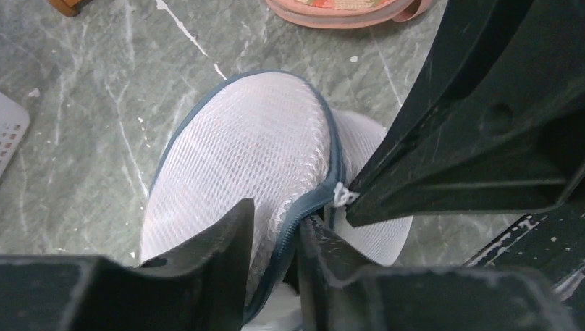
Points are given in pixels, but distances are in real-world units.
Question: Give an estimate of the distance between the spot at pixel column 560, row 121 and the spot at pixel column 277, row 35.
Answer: 291mm

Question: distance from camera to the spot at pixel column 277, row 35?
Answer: 337mm

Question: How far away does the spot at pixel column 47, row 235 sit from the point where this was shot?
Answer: 332mm

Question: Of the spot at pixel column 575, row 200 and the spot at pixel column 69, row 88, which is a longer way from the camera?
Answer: the spot at pixel column 69, row 88

